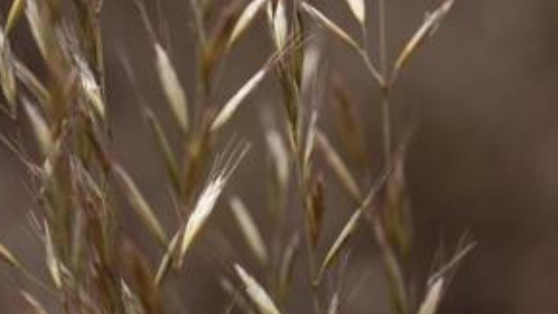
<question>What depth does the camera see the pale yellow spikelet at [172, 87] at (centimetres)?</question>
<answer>23.8 cm</answer>
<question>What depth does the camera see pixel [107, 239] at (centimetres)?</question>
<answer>23.5 cm</answer>
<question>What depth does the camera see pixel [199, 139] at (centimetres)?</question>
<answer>22.4 cm</answer>
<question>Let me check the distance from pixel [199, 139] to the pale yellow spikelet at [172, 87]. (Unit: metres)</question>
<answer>0.016 m</answer>
